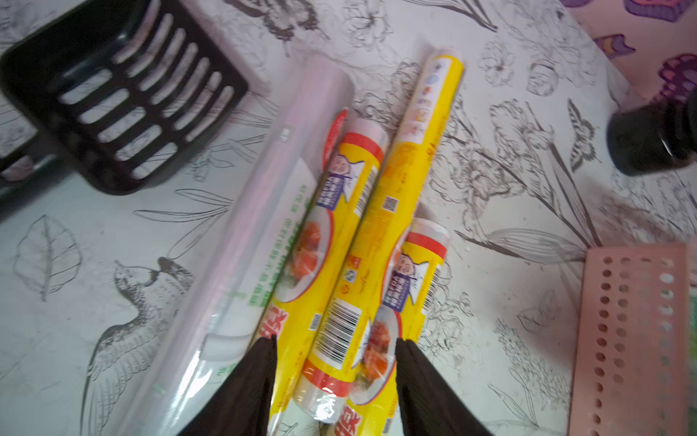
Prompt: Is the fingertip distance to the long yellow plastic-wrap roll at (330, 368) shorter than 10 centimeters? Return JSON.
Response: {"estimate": true}

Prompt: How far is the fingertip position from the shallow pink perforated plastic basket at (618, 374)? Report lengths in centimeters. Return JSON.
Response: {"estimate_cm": 34}

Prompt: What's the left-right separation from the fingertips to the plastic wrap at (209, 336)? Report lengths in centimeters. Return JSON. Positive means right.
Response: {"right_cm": -7}

